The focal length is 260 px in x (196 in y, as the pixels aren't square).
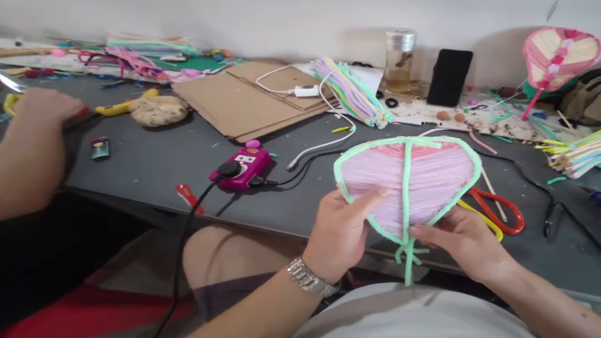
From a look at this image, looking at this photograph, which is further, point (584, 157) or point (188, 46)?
point (188, 46)

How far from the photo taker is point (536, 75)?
414mm

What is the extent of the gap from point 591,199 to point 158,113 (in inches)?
33.65

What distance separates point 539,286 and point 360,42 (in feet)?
2.515

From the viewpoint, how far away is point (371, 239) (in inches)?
14.58

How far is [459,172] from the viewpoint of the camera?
246 mm

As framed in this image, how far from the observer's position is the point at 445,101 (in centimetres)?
53.8

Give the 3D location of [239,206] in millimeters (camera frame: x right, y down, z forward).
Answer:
(-90, 78, 476)

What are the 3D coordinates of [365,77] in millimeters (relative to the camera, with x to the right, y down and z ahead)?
(167, -321, 651)

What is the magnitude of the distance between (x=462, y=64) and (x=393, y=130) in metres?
0.268

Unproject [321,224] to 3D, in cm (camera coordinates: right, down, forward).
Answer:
(2.3, 7.3, 27.1)

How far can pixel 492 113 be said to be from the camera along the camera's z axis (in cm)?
50.1

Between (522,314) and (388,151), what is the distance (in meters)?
0.254

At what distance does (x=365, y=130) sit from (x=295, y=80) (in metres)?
0.295

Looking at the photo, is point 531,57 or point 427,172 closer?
point 427,172

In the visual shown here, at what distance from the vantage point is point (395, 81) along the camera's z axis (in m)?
0.616

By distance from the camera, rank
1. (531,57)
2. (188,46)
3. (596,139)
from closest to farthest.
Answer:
1. (596,139)
2. (531,57)
3. (188,46)

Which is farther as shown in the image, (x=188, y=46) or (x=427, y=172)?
(x=188, y=46)

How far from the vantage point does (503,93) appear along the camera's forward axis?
20.18 inches

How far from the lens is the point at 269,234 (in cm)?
47.7

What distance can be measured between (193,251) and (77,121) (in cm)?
45.4

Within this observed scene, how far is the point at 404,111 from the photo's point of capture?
555 millimetres

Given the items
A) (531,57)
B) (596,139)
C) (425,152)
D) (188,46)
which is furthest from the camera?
(188,46)
